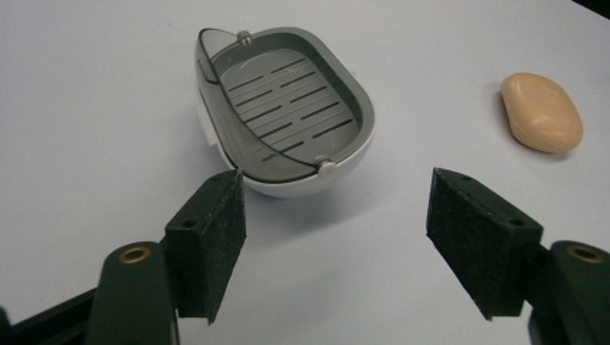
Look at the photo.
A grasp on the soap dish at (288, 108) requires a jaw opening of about 4.1 in.
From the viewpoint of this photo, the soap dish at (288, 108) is 7.7 in away.
